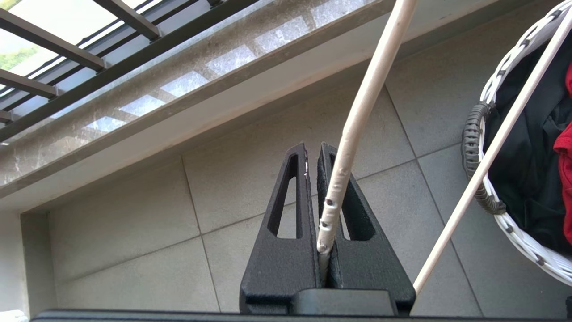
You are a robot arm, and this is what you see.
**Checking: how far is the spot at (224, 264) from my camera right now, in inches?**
31.9 inches

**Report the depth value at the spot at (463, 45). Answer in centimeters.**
66.5 centimeters

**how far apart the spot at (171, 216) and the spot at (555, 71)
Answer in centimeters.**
89.1 centimeters

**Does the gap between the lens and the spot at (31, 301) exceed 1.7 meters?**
no

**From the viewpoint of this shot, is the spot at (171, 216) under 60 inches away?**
yes

